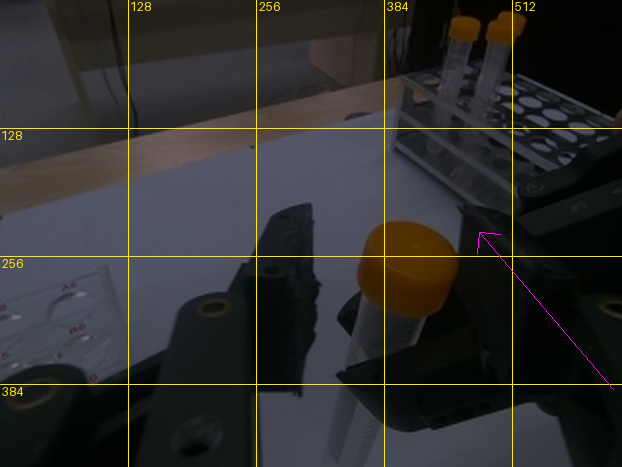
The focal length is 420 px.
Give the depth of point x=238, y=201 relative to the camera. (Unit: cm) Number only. 33.9
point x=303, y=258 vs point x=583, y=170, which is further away point x=583, y=170
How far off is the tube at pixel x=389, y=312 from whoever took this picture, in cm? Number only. 9.3
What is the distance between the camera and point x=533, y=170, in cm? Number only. 30.2
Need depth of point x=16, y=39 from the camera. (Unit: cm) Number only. 246.3
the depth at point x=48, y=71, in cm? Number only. 217.5
